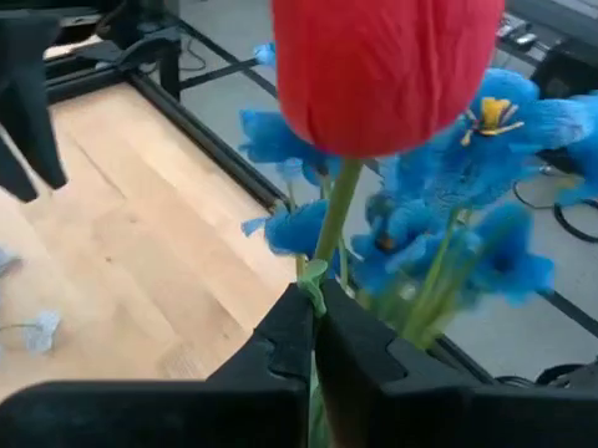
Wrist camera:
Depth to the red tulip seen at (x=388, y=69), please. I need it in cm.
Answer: 7.5cm.
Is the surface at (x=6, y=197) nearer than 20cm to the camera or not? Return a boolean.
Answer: False
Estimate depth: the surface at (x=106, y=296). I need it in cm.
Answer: 33.9cm.
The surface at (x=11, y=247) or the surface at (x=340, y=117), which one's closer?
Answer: The surface at (x=340, y=117).
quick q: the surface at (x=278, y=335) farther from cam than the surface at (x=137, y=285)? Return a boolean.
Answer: False
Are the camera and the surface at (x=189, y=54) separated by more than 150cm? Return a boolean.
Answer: True
